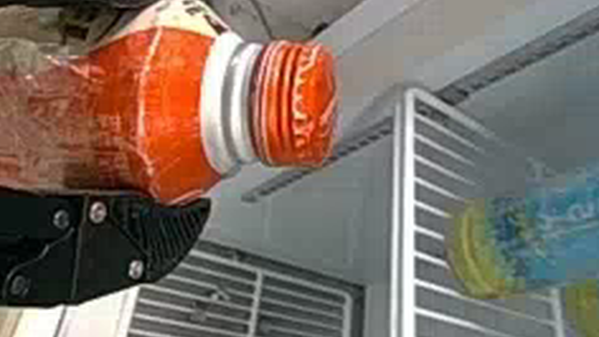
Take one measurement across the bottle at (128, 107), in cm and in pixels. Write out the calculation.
Physical size ≈ 4.4 cm
Endpoints: (128, 11), (128, 188)
Apparent size = 188 - 11 = 177 px
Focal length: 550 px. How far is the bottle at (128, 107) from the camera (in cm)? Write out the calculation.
Depth = focal length × physical size / apparent size = 550 × 4.4 / 177 = 13.7 cm
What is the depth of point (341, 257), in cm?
76.5
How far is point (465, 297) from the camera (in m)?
0.358
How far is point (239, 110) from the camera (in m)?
0.135
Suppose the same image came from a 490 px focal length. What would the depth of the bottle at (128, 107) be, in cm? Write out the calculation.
Depth = focal length × physical size / apparent size = 490 × 4.4 / 177 = 12.2 cm
